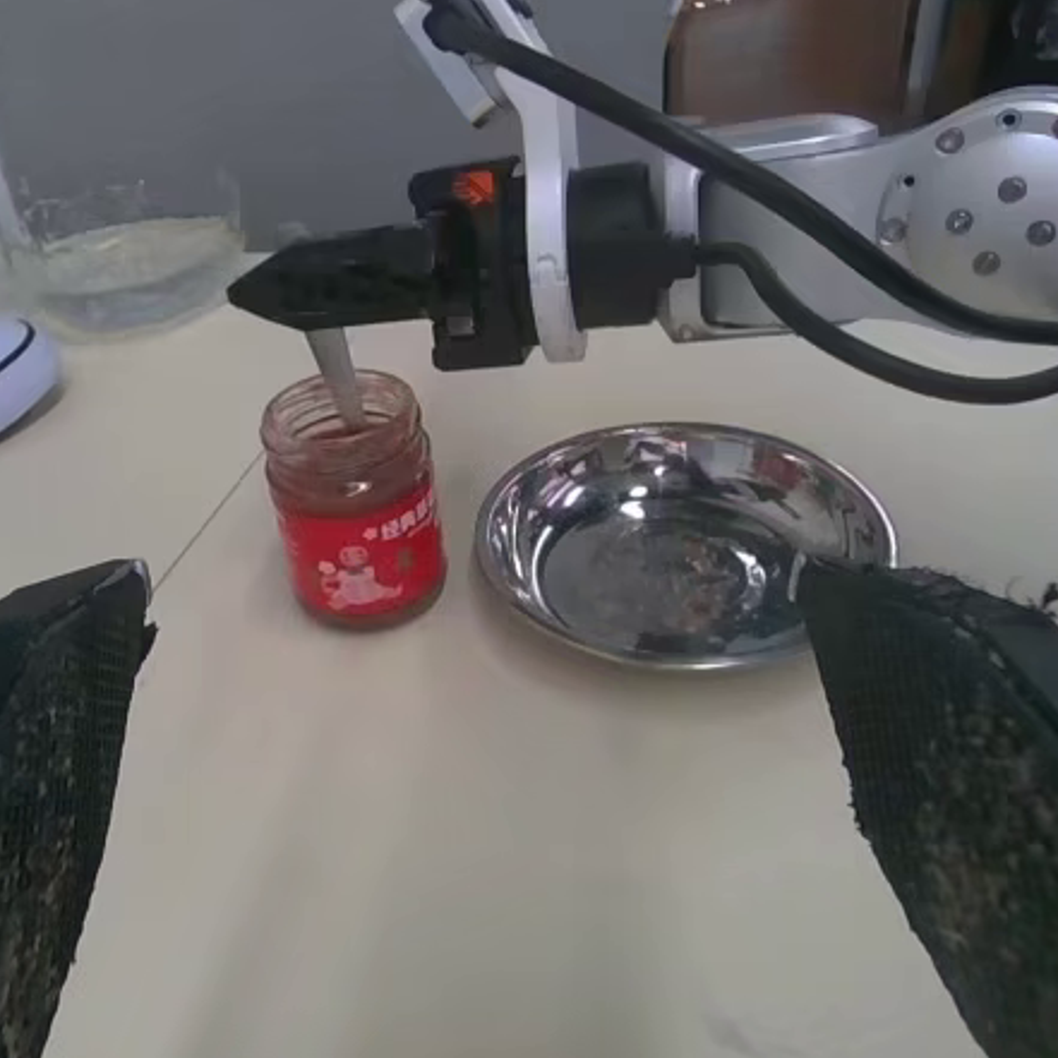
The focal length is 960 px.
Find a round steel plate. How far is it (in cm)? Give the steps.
Pixel: (689, 538)
Edge pixels: (476, 546), (896, 546)
Span in pixels = 896 - 476 = 420 px
True span: about 13.6 cm
Depth = focal length * true span / span in pixels = 960 * 13.6 / 420 = 31.1 cm
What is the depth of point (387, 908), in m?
0.251
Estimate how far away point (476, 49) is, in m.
0.228
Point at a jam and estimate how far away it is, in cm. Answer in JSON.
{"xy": [353, 509], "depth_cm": 29.9}
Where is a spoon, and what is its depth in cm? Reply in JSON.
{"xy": [332, 368], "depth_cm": 30.3}
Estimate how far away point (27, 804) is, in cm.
7.0
